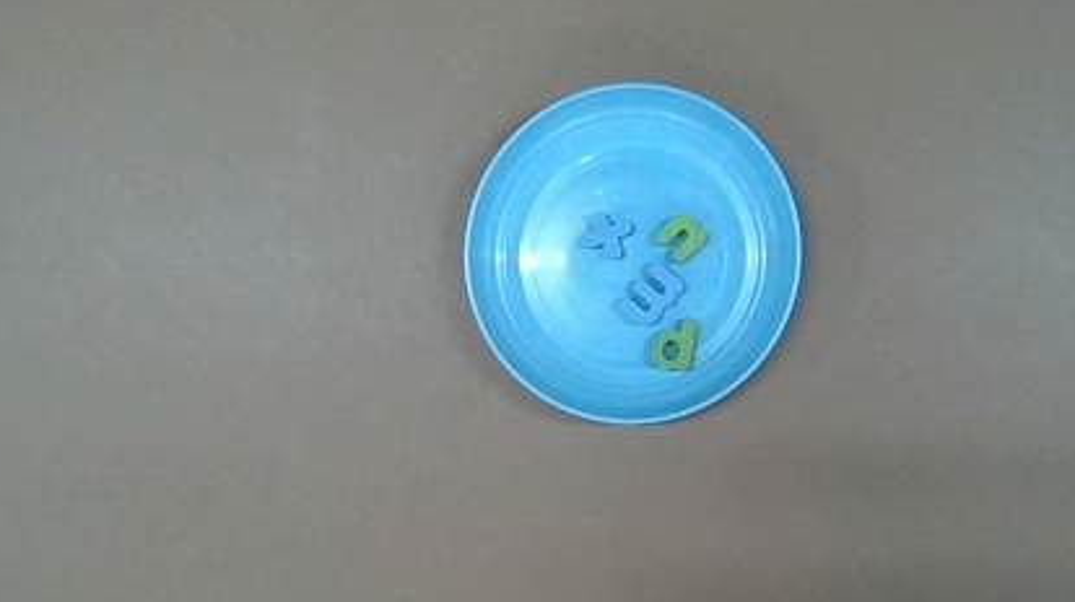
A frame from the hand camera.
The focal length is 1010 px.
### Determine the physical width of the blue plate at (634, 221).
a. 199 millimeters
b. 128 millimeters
a

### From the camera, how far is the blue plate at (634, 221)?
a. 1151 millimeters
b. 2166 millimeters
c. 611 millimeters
c

